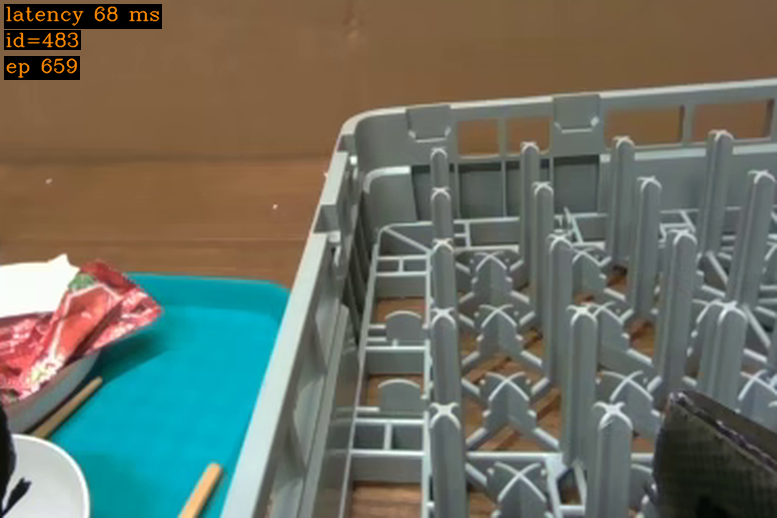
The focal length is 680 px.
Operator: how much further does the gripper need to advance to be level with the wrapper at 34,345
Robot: about 220 millimeters
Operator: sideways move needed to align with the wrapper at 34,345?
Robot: left by 161 millimeters
